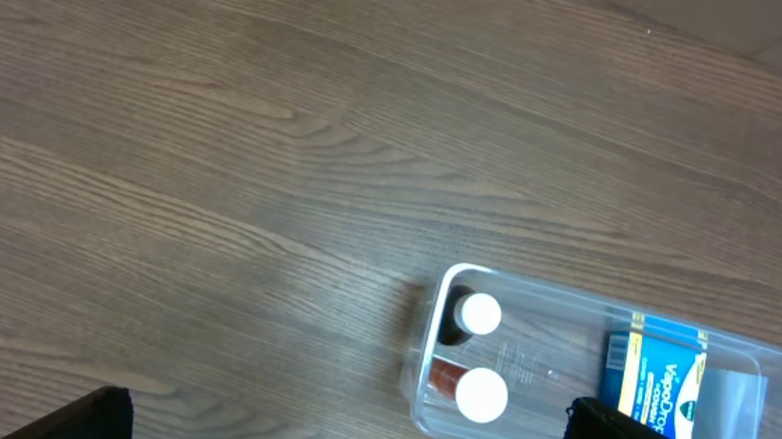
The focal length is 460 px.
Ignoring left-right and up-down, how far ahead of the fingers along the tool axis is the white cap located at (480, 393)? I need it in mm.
152 millimetres
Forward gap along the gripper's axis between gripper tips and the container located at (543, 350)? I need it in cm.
28.8 centimetres
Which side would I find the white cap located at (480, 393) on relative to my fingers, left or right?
right
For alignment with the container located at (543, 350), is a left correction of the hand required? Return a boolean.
false
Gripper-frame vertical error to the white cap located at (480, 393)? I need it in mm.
down 138 millimetres
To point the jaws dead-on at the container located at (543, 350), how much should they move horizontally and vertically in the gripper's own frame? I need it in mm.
right 193 millimetres and down 210 millimetres
